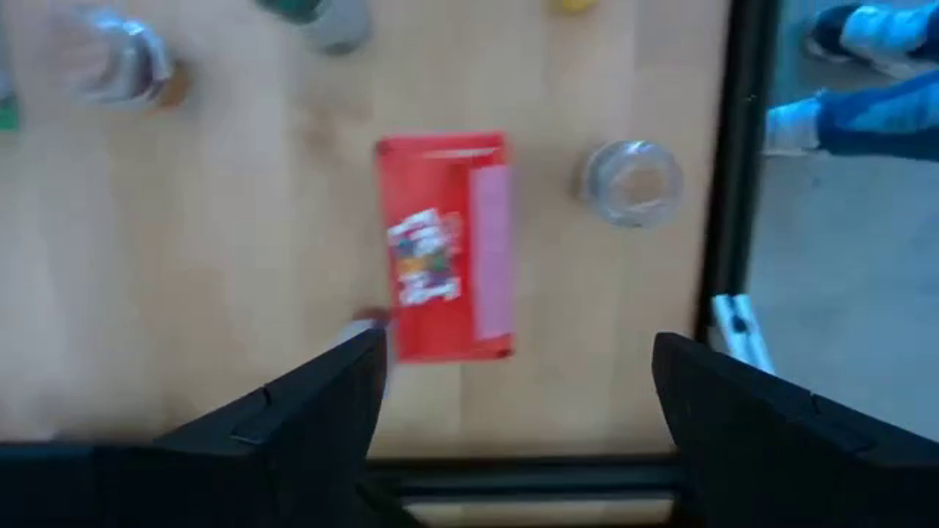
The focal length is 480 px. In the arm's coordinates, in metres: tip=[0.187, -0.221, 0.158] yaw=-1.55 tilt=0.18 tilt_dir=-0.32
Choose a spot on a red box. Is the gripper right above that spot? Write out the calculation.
Red box: pixel (439, 245)
Where the gripper would land: (497, 303)
Offset right in the picture ≈ -0.019 m
Offset up in the picture ≈ 0.018 m
Picture right, in the arm's axes = (cos(yaw), sin(yaw)) = (cos(-1.55), sin(-1.55)) = (0.021, -1.000)
Picture up, in the arm's axes = (-sin(yaw), cos(yaw)) = (1.000, 0.021)
Move = offset right * picture right + offset up * picture up = -0.019 * (0.021, -1.000) + 0.018 * (1.000, 0.021) = (0.018, 0.019) m
Goal = tip + move = (0.187, -0.221) + (0.018, 0.019) = (0.205, -0.202) m
Distance to move = sqrt(0.018^2 + 0.019^2) = 0.026 m
Lined up (within 0.02 m)? 0.026 >= 0.02, so no
